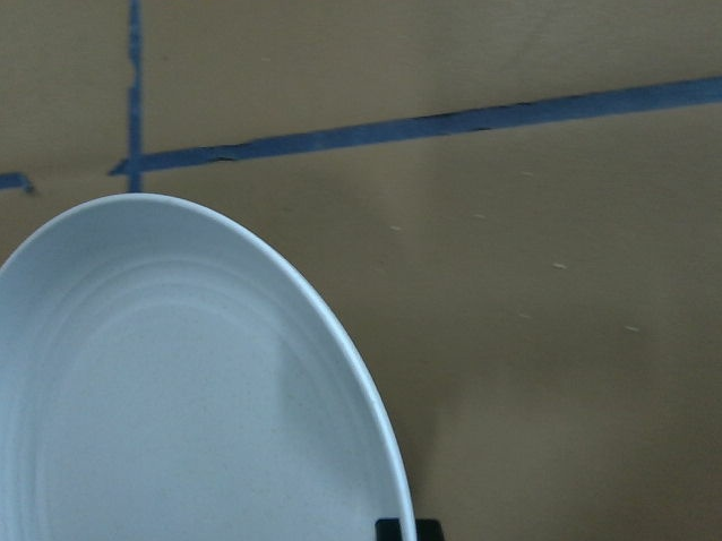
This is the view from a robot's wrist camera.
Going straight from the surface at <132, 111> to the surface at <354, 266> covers 17 centimeters.
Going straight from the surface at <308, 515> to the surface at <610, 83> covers 20 centimeters.
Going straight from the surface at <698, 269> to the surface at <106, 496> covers 25 centimeters.
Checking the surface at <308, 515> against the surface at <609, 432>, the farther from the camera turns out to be the surface at <609, 432>.
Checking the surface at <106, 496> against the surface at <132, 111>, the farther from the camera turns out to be the surface at <132, 111>.
